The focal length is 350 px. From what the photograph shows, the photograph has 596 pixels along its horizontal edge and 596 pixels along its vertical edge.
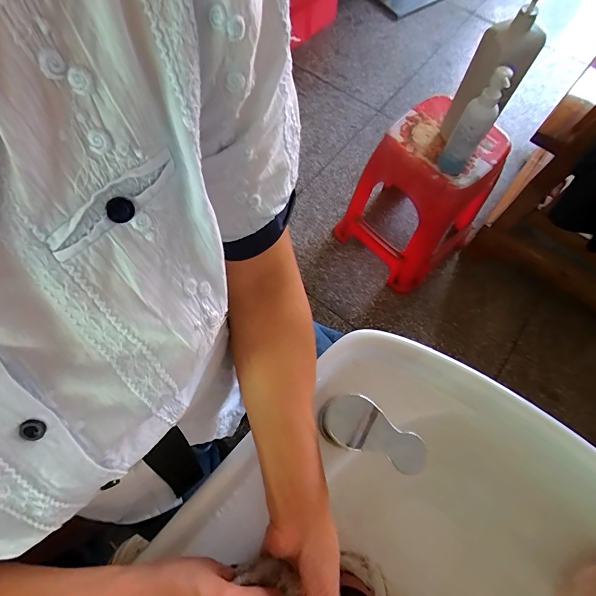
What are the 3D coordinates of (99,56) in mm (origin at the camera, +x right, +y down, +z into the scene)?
(-72, -87, 127)

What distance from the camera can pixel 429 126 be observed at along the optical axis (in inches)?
38.10

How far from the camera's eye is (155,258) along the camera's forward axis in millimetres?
173

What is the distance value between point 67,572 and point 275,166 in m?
0.329

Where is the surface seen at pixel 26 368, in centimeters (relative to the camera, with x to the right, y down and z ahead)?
(-13.0, 3.4, 16.8)

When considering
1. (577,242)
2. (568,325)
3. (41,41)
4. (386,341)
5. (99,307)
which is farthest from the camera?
(568,325)

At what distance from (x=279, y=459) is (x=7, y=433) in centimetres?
20.1

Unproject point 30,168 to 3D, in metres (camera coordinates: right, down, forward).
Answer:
(-0.097, -0.047, 0.128)

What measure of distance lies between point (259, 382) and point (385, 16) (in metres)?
2.334

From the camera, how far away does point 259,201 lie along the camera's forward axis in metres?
0.212

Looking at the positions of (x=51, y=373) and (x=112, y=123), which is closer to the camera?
(x=112, y=123)

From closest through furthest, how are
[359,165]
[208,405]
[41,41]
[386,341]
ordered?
[41,41]
[208,405]
[386,341]
[359,165]

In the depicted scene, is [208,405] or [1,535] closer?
[1,535]

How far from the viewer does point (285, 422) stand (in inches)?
11.85

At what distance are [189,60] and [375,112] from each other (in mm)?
1742

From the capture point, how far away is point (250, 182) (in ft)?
0.654

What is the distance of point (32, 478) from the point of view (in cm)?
17.7

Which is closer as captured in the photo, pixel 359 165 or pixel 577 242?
pixel 577 242

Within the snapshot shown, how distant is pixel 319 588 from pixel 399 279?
1.071m

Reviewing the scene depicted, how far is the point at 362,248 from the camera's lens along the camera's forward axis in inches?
52.69

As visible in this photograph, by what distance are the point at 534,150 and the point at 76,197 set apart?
168.8cm

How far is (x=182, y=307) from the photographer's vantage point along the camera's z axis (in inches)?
7.54

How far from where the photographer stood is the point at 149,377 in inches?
7.61
